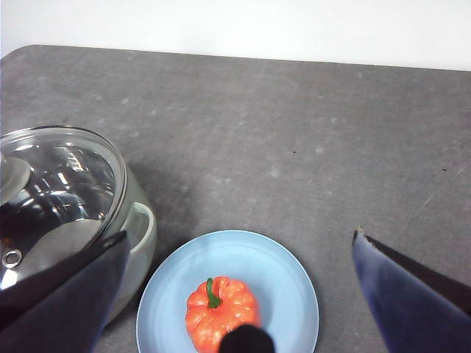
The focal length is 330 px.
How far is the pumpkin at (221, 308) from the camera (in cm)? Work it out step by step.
Actual span ≈ 7.4 cm
Edge pixels: (187, 332), (250, 290)
Apparent span = √((250 - 187)² + (332 - 290)²) = 76 px
Depth = focal length · actual span / apparent span = 330 · 7.4 / 76 = 32.1 cm
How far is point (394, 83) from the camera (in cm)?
65.7
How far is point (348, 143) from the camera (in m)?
0.558
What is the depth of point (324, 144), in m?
0.562
